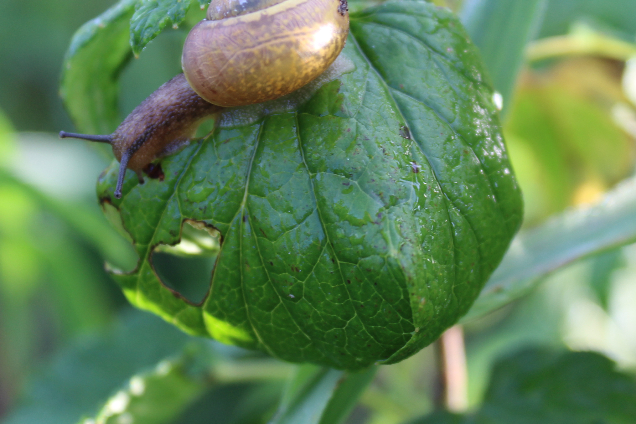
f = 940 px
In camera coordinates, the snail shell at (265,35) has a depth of 4 inches.
